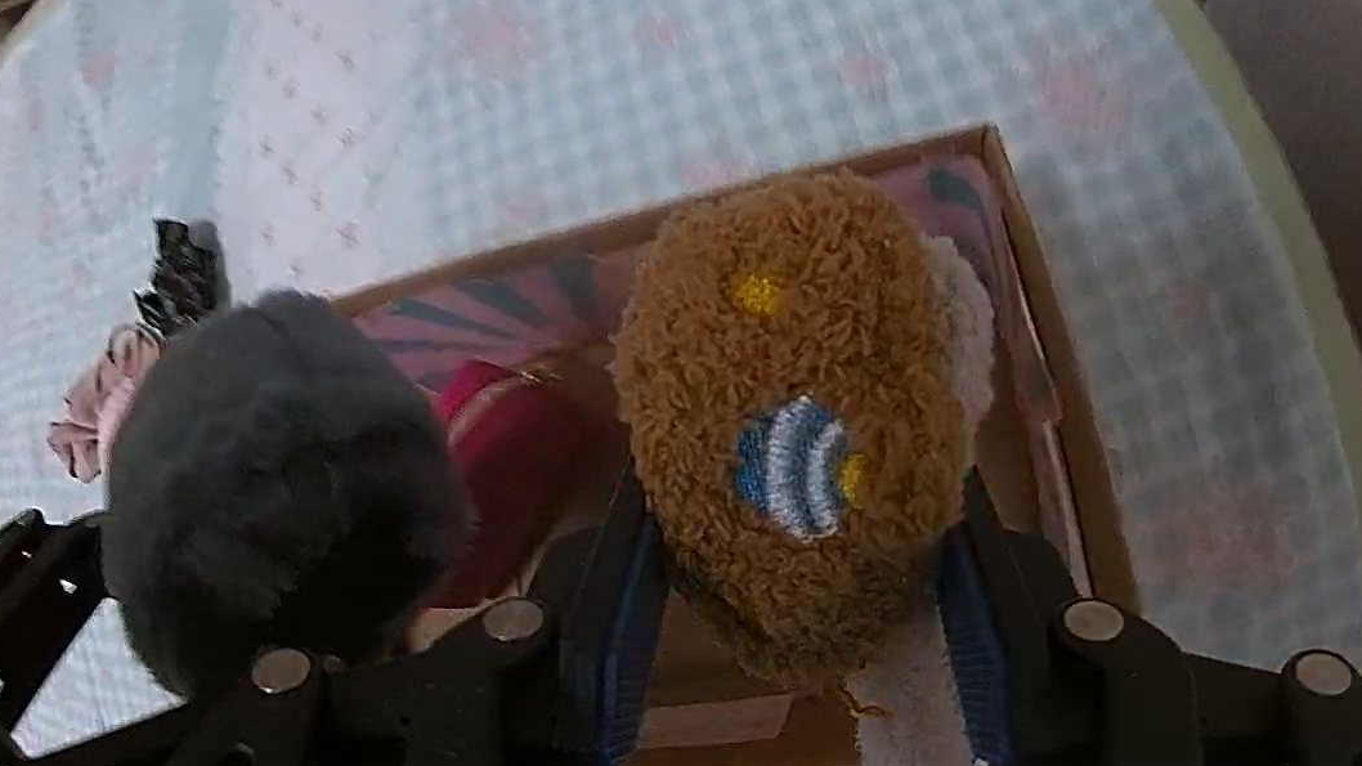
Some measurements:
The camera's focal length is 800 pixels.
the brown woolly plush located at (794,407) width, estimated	4 centimeters.
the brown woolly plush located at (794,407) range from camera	10 centimeters.
